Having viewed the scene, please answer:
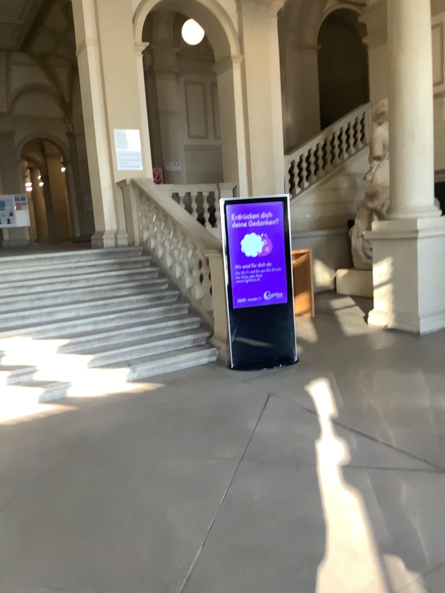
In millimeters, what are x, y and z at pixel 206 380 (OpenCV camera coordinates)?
(-154, 911, 4965)

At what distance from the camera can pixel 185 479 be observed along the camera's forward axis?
2984 millimetres

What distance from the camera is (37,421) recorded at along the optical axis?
4.11 m

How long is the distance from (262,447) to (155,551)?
118 cm

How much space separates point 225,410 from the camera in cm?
408

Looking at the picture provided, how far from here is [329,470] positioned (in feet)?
9.83

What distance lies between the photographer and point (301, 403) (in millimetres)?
4121

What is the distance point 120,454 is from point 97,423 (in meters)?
0.65

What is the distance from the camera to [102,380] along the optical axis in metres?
4.98

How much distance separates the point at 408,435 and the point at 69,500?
225 centimetres

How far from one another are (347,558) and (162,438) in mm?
1726

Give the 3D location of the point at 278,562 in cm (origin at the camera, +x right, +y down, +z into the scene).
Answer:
(26, 124, 223)

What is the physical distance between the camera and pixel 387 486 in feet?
9.10

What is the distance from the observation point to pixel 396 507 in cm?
257

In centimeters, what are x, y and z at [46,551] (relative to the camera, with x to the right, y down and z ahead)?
(-86, 128, 240)

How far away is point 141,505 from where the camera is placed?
274 centimetres
